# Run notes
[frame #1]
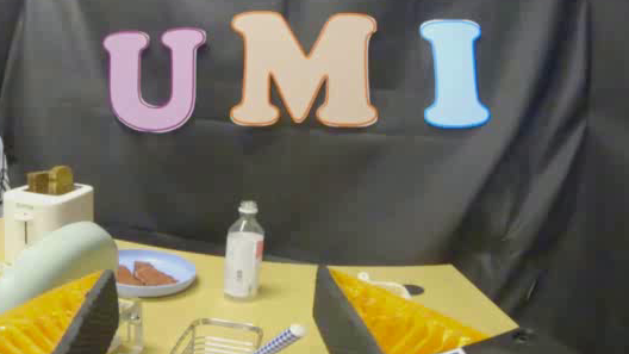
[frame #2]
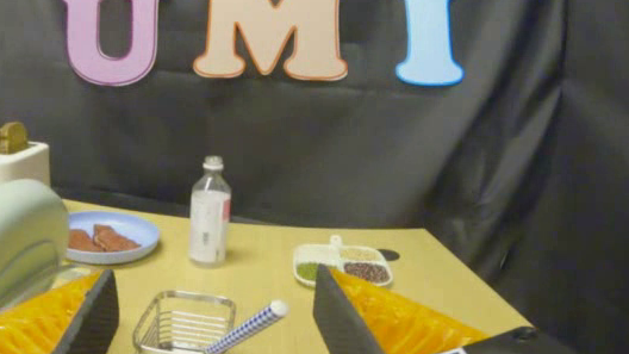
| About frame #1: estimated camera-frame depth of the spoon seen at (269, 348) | 26.0 centimeters |
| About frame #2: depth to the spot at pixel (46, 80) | 81.3 centimeters |
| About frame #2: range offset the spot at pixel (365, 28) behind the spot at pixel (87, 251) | 35.8 centimeters |
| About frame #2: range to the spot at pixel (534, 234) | 94.6 centimeters |
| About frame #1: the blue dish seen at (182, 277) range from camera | 67.1 centimeters |
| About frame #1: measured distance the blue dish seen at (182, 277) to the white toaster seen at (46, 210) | 28.1 centimeters |
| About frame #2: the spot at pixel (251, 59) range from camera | 87.0 centimeters |
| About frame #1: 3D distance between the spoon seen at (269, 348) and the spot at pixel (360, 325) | 18.8 centimeters |
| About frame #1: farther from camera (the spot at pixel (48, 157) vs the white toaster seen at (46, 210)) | the spot at pixel (48, 157) |
